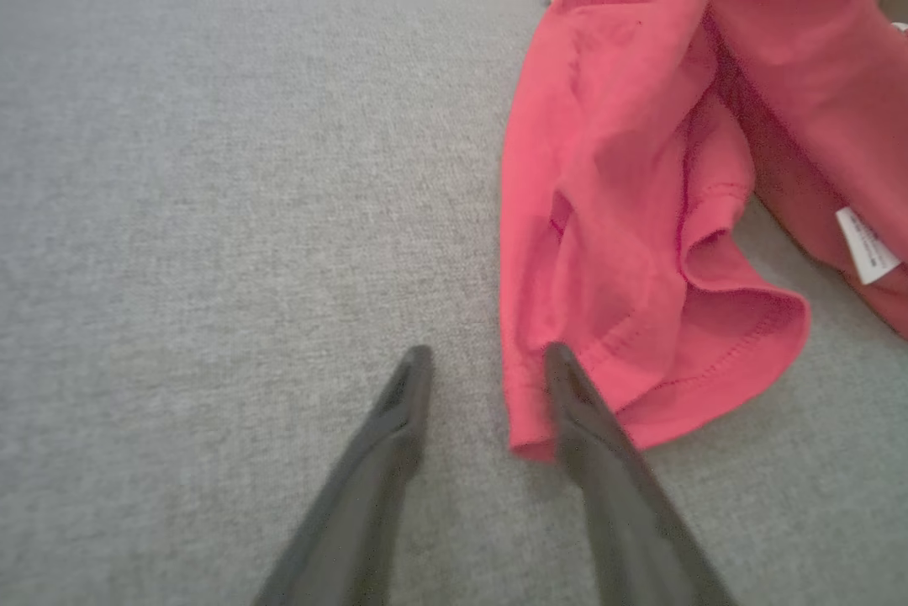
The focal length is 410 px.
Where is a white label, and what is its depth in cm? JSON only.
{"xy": [873, 257], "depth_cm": 12.7}
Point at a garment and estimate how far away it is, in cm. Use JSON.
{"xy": [690, 102], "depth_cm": 12.2}
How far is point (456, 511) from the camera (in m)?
0.09
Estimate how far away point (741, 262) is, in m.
0.13
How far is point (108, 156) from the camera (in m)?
0.12
